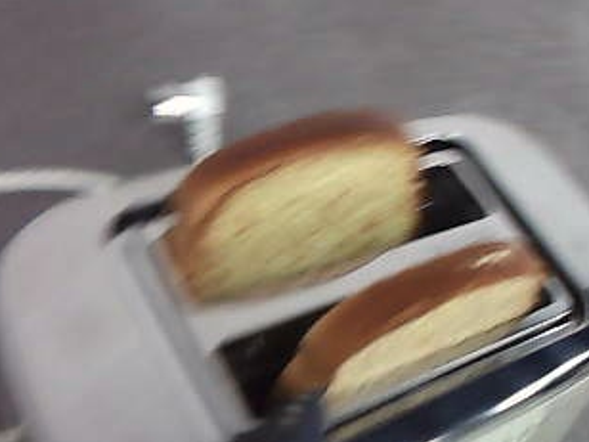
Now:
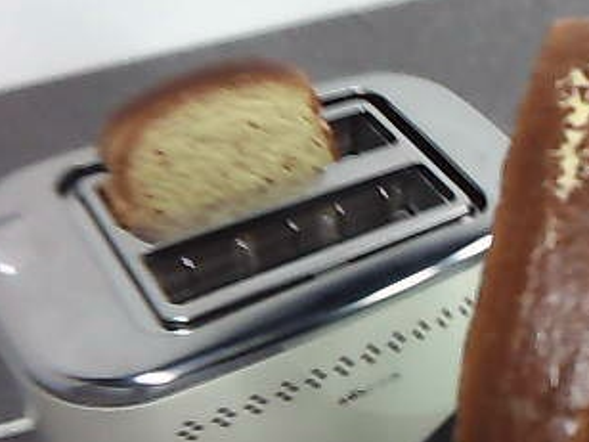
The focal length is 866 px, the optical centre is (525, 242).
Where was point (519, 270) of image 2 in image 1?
moved
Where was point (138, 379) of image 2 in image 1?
out of view
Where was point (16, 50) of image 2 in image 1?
out of view
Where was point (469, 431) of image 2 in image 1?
on the gripper
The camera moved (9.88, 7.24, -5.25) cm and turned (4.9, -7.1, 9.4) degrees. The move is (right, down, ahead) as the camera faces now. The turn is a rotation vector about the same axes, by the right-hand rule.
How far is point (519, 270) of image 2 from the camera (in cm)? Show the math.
Match in image 1: it moved, so can't triangulate
Estimated depth: about 9.7 cm
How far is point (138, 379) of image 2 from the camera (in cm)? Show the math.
Match in image 1: out of view, so can't triangulate
Estimated depth: about 33.4 cm
